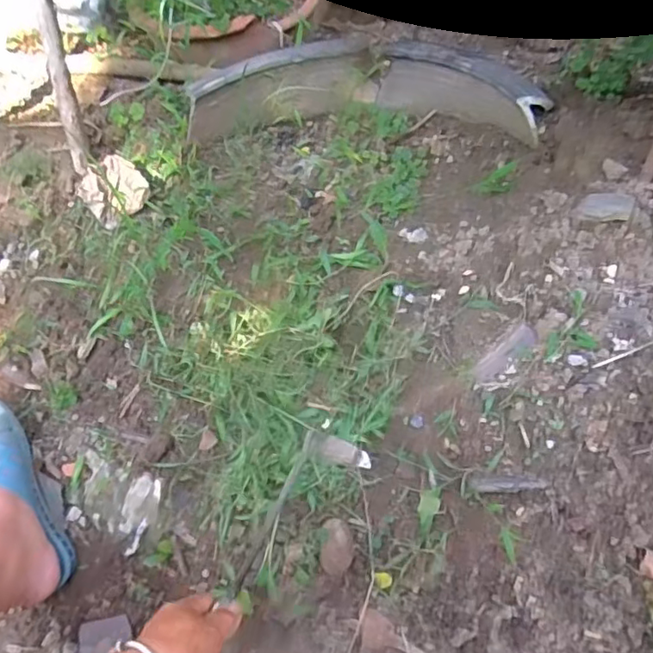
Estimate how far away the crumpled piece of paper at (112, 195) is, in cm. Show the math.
Endpoints: (90, 163), (132, 215)
Actual size ≈ 10.6 cm
Apparent size = √((132 - 90)² + (215 - 163)²) = 67 px
Focal length ≈ 570 px
Depth = focal length × actual size / apparent size = 570 × 10.6 / 67 = 90.2 cm
